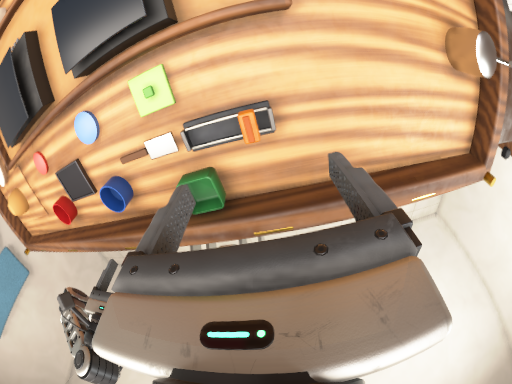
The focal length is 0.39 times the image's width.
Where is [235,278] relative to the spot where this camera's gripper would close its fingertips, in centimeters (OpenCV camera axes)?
(-0.7, 3.6, -9.6)

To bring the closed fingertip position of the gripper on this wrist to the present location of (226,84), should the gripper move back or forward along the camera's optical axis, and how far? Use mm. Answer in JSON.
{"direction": "forward", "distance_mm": 155}

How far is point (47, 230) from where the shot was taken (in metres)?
0.569

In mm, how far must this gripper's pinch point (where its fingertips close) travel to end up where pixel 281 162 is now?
255

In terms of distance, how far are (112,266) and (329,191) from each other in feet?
1.556

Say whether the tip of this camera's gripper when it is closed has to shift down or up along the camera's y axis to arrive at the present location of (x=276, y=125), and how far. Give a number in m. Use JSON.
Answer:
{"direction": "up", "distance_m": 0.112}

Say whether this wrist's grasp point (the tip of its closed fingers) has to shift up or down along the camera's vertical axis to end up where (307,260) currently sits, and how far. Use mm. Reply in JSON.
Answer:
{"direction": "down", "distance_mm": 30}

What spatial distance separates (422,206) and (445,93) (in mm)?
2033

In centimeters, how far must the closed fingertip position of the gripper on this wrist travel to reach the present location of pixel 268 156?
24.6

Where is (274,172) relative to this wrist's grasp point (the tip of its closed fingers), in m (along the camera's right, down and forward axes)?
(0.037, -0.030, 0.259)

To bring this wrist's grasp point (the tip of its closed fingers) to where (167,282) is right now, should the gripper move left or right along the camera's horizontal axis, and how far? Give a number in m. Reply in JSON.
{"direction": "left", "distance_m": 0.031}

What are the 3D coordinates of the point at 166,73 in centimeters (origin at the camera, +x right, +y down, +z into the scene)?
(-15.8, -20.9, 28.9)

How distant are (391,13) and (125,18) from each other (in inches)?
17.45

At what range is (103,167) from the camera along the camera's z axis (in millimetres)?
396

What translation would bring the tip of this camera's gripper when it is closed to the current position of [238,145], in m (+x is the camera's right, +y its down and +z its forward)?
(-0.034, -0.079, 0.223)

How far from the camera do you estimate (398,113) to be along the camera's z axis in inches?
12.71

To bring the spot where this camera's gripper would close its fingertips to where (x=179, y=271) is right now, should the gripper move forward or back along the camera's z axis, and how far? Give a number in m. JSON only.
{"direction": "back", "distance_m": 0.090}

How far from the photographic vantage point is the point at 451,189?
337 millimetres

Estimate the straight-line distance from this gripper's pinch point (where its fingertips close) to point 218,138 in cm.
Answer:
22.9

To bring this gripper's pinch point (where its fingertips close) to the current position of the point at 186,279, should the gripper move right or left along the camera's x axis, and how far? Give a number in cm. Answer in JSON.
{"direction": "left", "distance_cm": 2.4}
